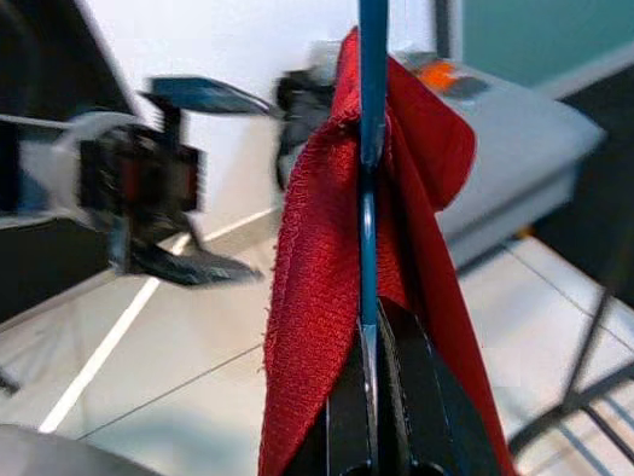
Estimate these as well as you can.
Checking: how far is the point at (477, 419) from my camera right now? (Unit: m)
0.072m

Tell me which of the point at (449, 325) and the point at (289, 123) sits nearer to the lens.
the point at (449, 325)

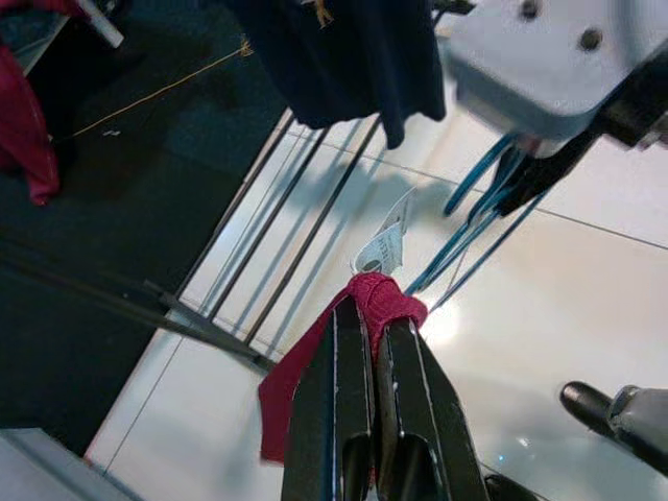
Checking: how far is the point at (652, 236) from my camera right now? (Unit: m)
0.875m

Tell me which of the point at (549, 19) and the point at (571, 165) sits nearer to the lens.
the point at (549, 19)

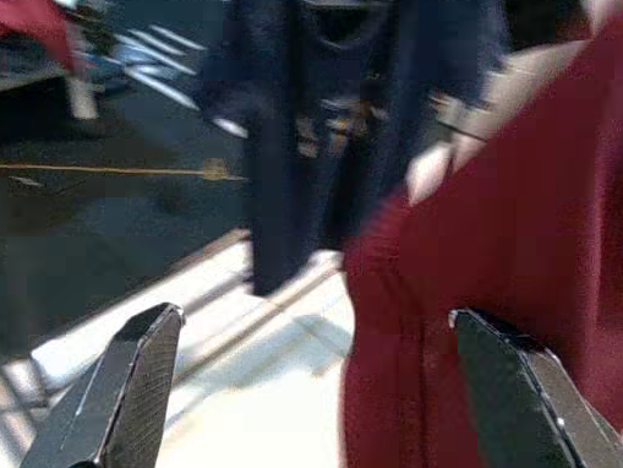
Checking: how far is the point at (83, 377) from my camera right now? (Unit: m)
0.076m

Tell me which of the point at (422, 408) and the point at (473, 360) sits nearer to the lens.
the point at (473, 360)

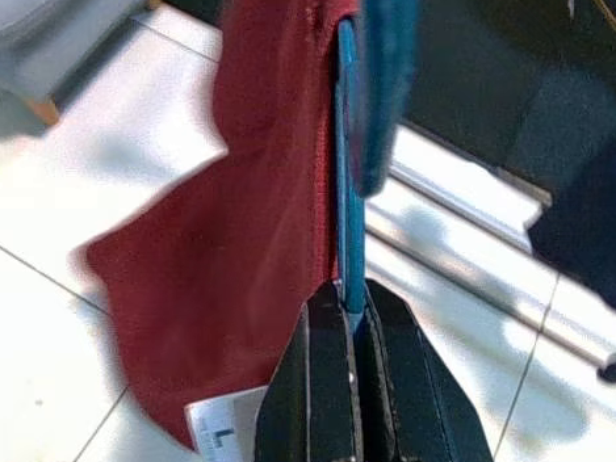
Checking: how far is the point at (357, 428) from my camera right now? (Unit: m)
0.069m

